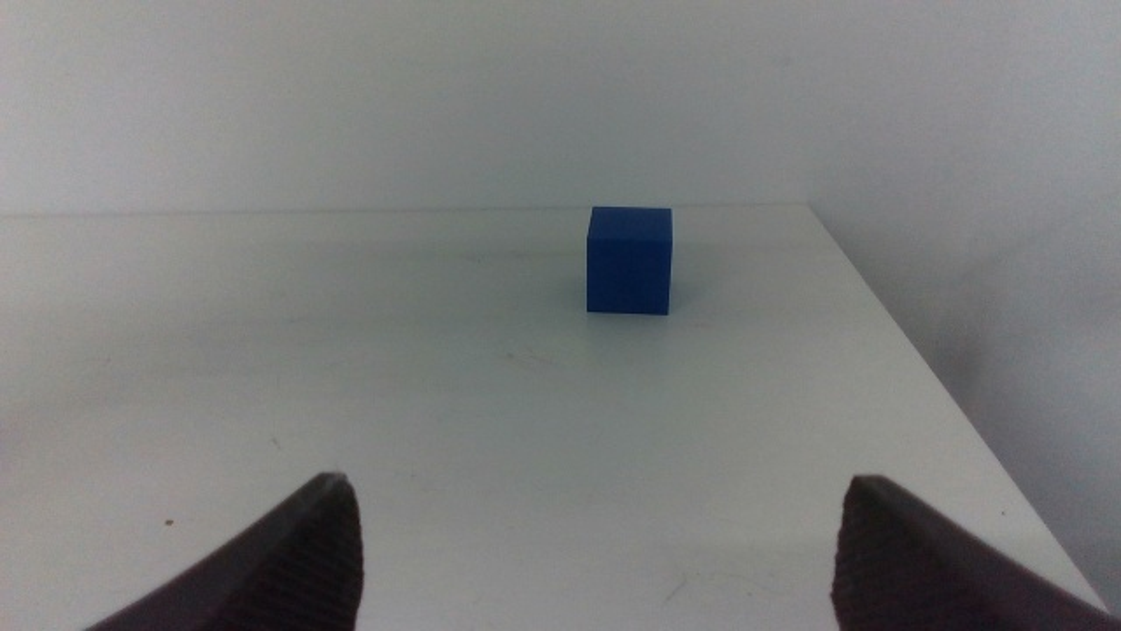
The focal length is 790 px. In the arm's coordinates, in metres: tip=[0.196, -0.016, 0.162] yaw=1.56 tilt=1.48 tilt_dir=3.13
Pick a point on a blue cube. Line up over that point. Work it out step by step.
Blue cube: pixel (629, 260)
Spot straight below the gripper: below the picture
Gap right in the picture: about 0.031 m
Gap up in the picture: about 0.344 m
Picture right, in the arm's axes = (cos(yaw), sin(yaw)) = (cos(1.56), sin(1.56)) = (0.011, 1.000)
Picture up, in the arm's axes = (-sin(yaw), cos(yaw)) = (-1.000, 0.011)
Move = gap right * picture right + gap up * picture up = 0.031 * (0.011, 1.000) + 0.344 * (-1.000, 0.011) = (-0.344, 0.035) m
New position = tip + move = (0.196, -0.016) + (-0.344, 0.035) = (-0.148, 0.019) m
Distance to move = sqrt((-0.344)^2 + 0.035^2) = 0.346 m
Lined up before the move (within 0.02 m)? 0.346 >= 0.02, so no
